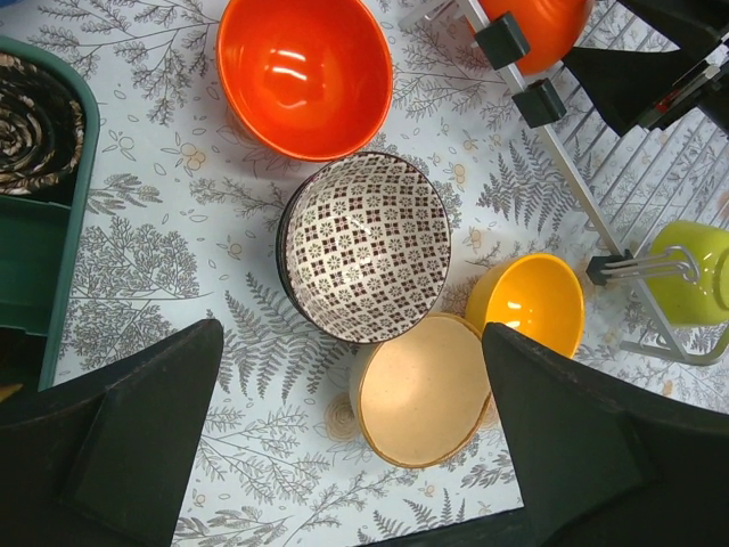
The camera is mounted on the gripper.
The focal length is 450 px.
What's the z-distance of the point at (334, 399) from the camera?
I'd say 13.9 inches.
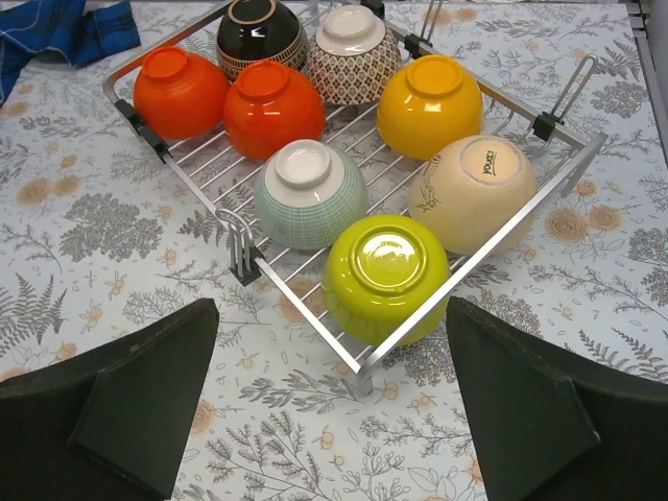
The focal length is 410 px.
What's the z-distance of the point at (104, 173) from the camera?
I'd say 19.5 inches.
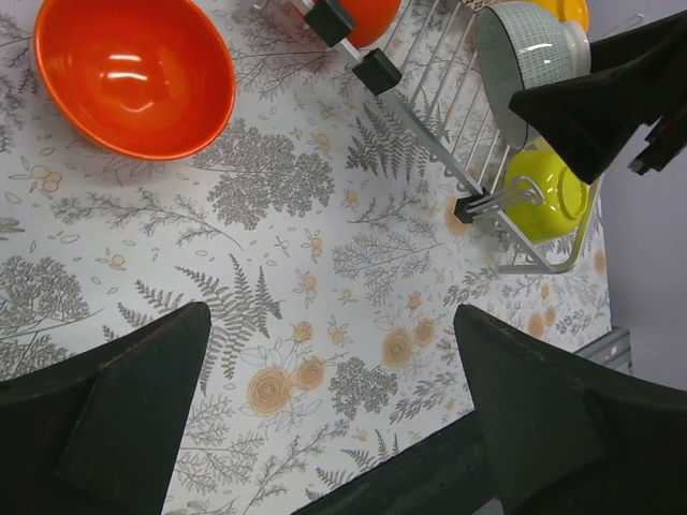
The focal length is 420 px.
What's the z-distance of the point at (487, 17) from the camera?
I'd say 11.9 inches.
